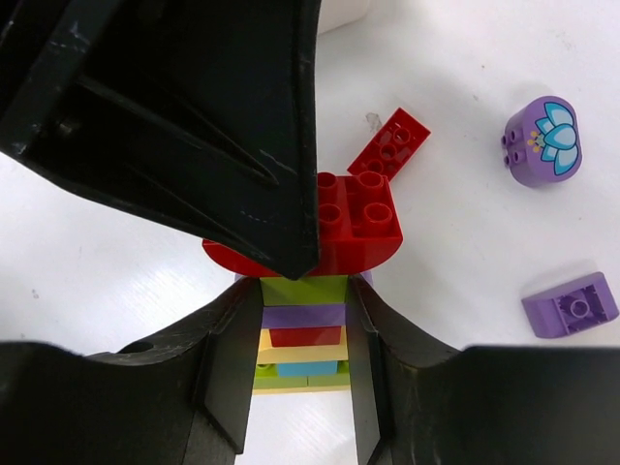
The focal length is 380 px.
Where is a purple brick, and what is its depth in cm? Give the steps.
Location: (577, 305)
Edge pixels: (562, 285), (579, 331)
Apparent size = √((579 − 562)² + (331 − 285)²) = 49 px
Physical size ≈ 3.4 cm
Distance from the camera = focal length × physical size / apparent size = 380 × 3.4 / 49 = 26.4 cm
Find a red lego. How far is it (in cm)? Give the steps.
Location: (401, 136)
Edge pixels: (373, 137), (404, 164)
Apparent size = √((404 − 373)² + (164 − 137)²) = 41 px
Physical size ≈ 3.2 cm
Distance from the camera = focal length × physical size / apparent size = 380 × 3.2 / 41 = 29.7 cm
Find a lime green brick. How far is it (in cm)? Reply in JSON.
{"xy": [315, 290], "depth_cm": 14.4}
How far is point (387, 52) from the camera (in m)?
0.314
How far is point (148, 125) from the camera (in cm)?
8.0
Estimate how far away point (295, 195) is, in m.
0.096
